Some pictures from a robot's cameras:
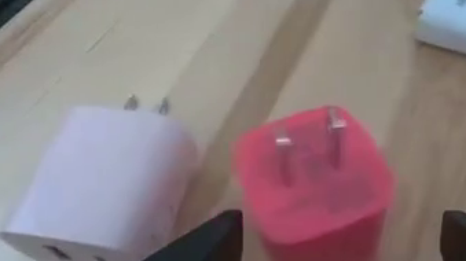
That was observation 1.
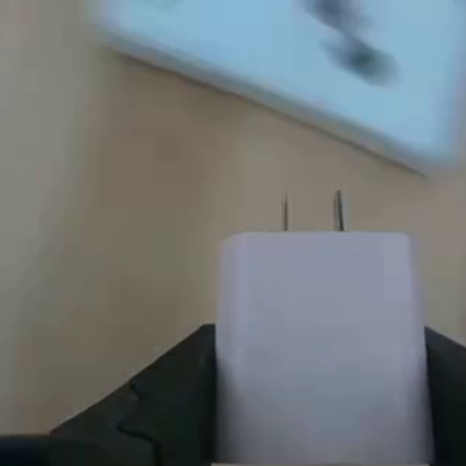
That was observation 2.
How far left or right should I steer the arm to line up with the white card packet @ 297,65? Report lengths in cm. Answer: 0.2 centimetres to the left.
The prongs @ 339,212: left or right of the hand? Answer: Right for the prongs @ 339,212.
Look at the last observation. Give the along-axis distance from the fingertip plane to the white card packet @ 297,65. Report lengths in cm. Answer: That'd be 6.5 centimetres.
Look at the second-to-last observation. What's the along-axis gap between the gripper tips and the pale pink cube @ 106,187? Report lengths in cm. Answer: 1.3 centimetres from the fingertips.
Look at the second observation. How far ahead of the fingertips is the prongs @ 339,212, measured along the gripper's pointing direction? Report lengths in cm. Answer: Estimated 5.4 centimetres.
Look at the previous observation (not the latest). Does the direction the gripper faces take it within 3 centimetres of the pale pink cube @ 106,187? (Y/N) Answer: N
